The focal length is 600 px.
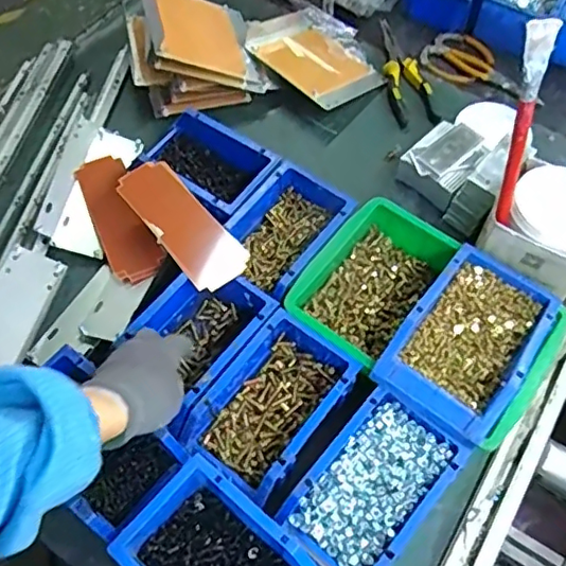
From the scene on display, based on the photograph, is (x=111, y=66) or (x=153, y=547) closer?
(x=153, y=547)

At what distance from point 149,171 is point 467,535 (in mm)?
500

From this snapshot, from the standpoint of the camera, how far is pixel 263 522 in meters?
0.504

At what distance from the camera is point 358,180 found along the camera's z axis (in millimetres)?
774

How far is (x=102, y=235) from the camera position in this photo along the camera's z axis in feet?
2.293

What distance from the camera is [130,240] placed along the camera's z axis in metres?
0.692

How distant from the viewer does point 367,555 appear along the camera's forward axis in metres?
0.511

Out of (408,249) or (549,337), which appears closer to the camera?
(549,337)

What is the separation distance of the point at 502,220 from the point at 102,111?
0.525 meters

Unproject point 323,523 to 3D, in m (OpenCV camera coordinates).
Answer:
(0.036, 0.211, 0.529)

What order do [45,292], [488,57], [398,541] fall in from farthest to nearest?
[488,57]
[45,292]
[398,541]

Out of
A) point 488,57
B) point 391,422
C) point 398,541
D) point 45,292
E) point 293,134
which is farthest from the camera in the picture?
point 488,57

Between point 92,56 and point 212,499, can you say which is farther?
point 92,56

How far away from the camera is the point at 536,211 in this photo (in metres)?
0.615

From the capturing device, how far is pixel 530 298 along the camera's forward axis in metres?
0.610

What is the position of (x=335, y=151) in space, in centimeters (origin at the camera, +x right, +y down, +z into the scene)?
(6.9, -17.4, 79.2)

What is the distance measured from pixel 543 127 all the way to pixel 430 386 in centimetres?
45.7

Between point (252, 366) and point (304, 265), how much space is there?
0.381ft

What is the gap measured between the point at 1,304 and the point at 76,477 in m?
0.312

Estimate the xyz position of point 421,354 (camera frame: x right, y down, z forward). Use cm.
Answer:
(13.1, 6.8, 57.1)

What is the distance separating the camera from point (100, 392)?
456 millimetres

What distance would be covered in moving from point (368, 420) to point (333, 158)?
0.371 m

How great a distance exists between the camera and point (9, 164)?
746 mm
